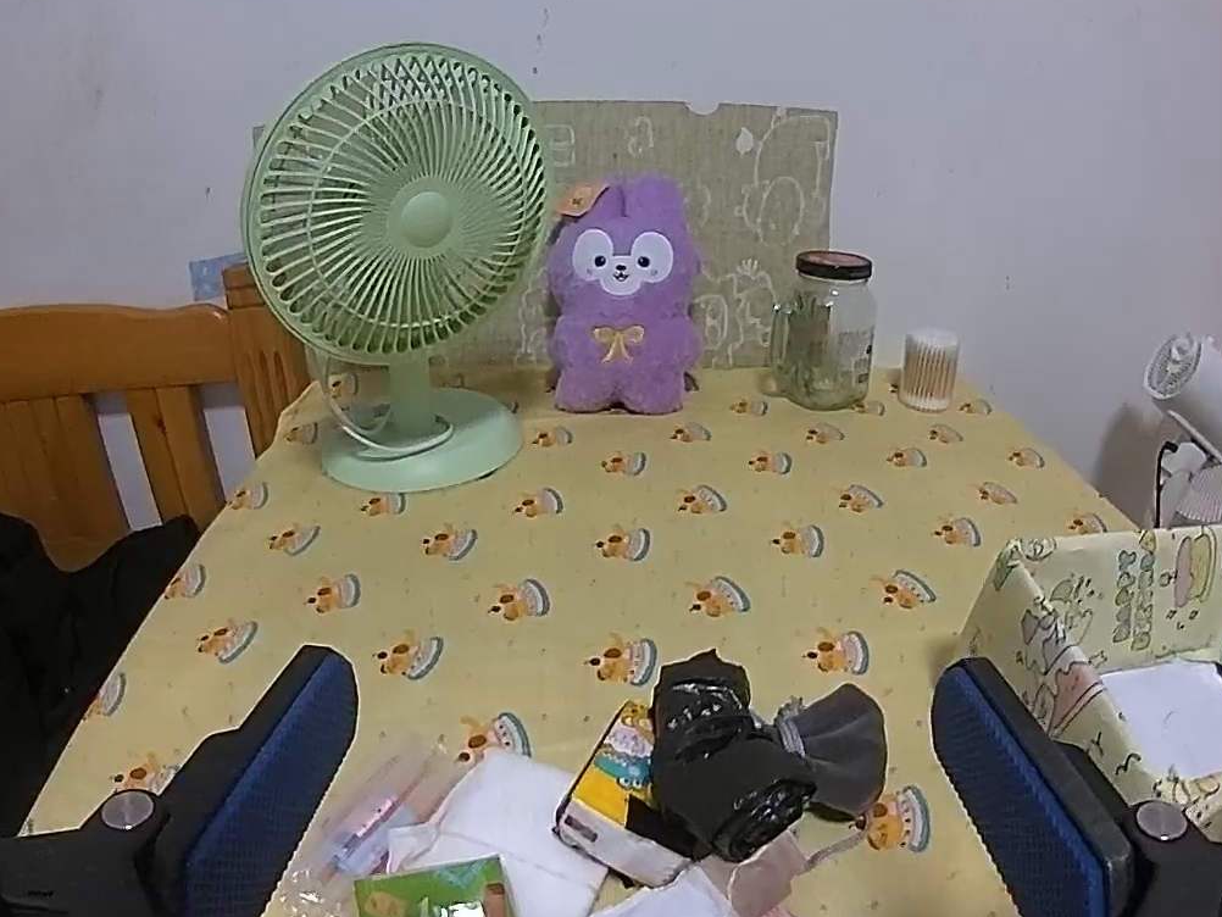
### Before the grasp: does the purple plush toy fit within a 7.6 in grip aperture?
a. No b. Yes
b.

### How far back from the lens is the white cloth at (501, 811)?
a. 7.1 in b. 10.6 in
b.

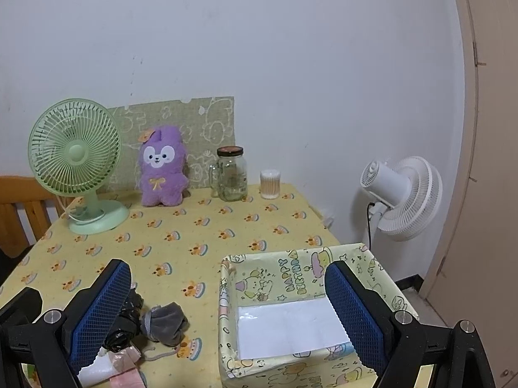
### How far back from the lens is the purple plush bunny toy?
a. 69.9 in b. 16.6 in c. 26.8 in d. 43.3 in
c.

